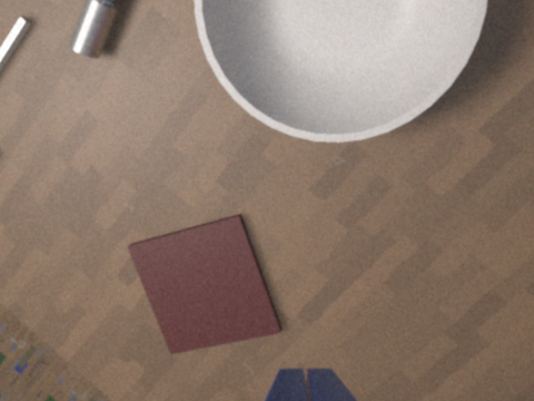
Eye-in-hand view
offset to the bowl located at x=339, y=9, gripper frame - 2.5 cm to the right; 4.5 cm up; 14.4 cm forward
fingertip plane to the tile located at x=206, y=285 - 13.0 cm
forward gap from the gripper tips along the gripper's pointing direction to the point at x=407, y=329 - 10.9 cm
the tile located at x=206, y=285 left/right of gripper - left
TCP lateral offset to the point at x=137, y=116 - 6.5 cm to the left
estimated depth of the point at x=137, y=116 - 24.4 cm
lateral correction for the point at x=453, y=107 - right
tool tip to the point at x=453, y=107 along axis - 12.9 cm
